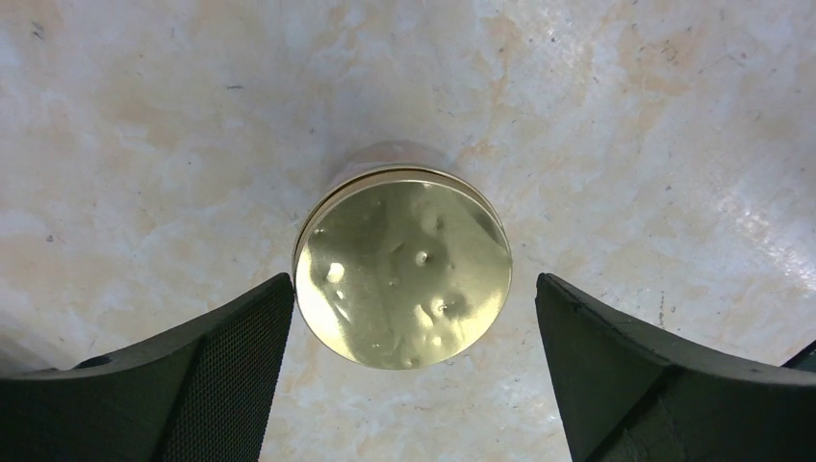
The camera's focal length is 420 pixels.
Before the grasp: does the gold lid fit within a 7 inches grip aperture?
Yes
